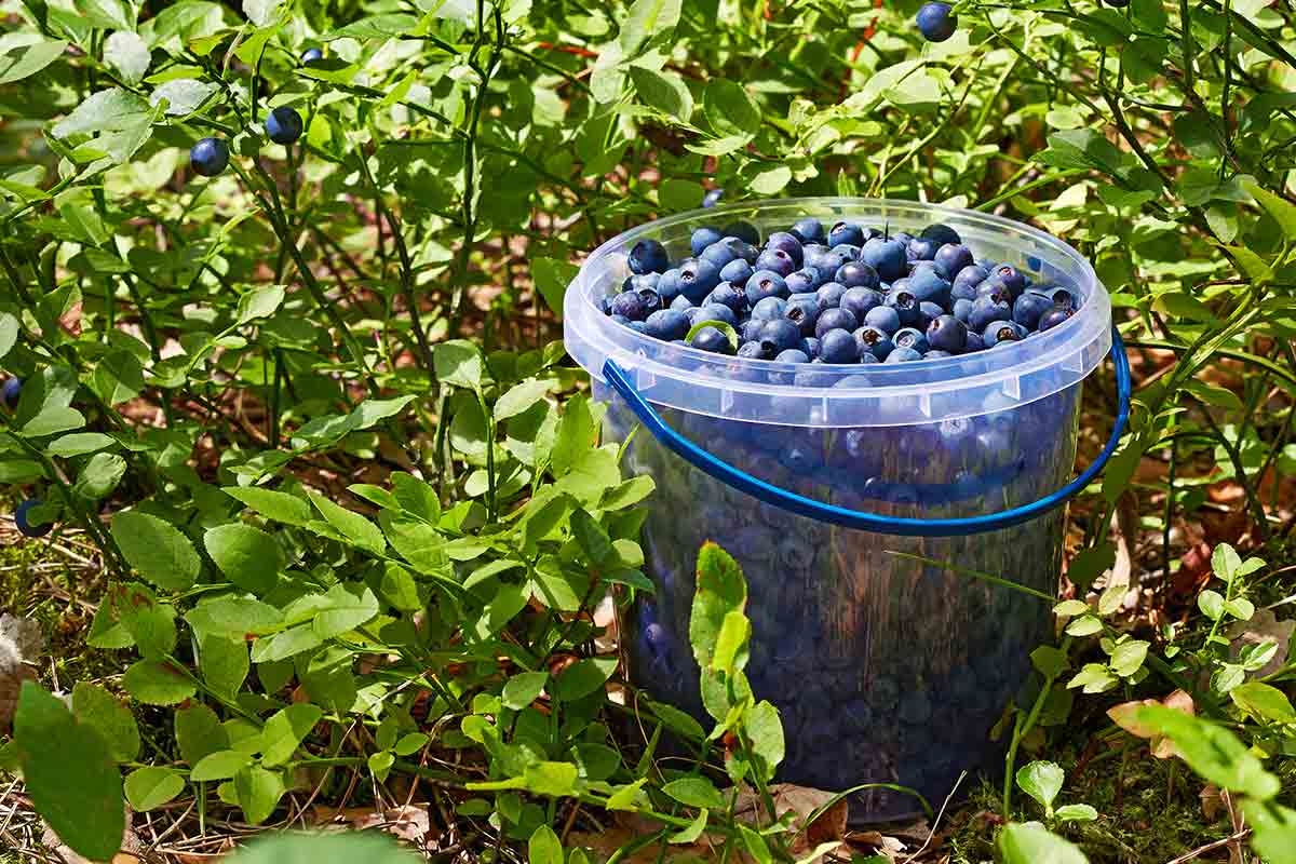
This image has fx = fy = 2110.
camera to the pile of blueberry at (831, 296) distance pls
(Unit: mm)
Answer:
544 millimeters
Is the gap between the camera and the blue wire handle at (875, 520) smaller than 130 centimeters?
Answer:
yep
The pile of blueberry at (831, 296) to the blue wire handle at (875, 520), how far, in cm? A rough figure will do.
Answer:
6 centimeters
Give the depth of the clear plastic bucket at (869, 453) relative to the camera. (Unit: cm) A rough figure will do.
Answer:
52 centimeters
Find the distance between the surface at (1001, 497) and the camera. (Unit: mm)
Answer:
535 millimeters
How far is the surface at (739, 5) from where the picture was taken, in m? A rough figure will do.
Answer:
0.72 meters
